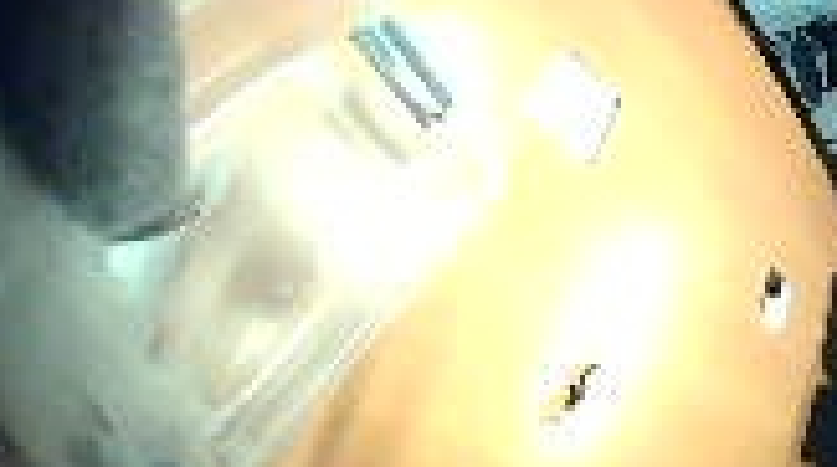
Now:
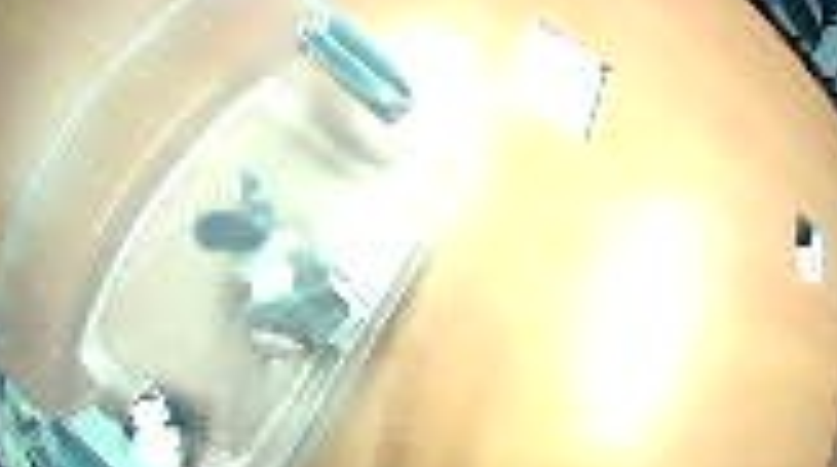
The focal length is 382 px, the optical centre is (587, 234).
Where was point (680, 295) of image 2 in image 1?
[651, 323]
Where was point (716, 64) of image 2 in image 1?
[720, 113]
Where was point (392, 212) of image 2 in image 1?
[404, 204]
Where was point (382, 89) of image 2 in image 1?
[423, 93]
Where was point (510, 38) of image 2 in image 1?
[538, 58]
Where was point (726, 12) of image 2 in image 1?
[739, 62]
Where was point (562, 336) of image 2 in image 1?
[538, 344]
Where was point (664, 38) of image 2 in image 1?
[678, 81]
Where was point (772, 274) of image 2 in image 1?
[738, 318]
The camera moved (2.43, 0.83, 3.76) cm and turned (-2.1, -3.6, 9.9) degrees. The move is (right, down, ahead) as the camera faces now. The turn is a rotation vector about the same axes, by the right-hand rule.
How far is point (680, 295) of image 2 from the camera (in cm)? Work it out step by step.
Same point in image 1: (651, 323)
Lens distortion: small
Without the rotation = (651, 323) rotated by (2.1, 3.6, -9.9) degrees = (689, 295)
Parallax in x = 689 - 680 = 9 px, too small to triangulate
Depth ≈ 64.9 cm
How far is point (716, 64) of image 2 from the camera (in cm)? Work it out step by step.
Same point in image 1: (720, 113)
Lens distortion: too large to triangulate
Depth ≈ 83.0 cm
